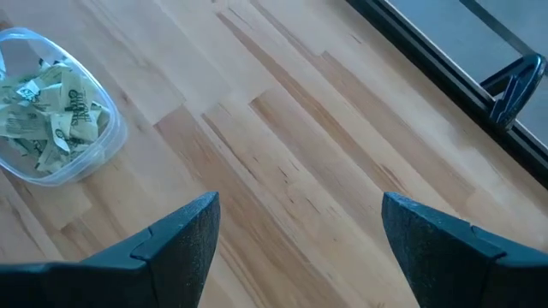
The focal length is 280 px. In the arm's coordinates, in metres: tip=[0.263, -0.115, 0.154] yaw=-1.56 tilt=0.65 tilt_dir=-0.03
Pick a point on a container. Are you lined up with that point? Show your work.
Container: at (26, 47)
Spot straight below the gripper: (284, 223)
Gap right in the image ≈ -0.278 m
Gap up in the image ≈ 0.179 m
Image right, in the arm's axes = (cos(yaw), sin(yaw)) = (cos(-1.56), sin(-1.56)) = (0.011, -1.000)
Image up, in the arm's axes = (-sin(yaw), cos(yaw)) = (1.000, 0.011)
Move = gap right * image right + gap up * image up = -0.278 * (0.011, -1.000) + 0.179 * (1.000, 0.011) = (0.176, 0.280) m
Goal = tip + move = (0.263, -0.115) + (0.176, 0.280) = (0.439, 0.165) m
Length of the move = sqrt(0.176^2 + 0.280^2) = 0.331 m
Lined up (within 0.02 m)? 0.331 >= 0.02, so no
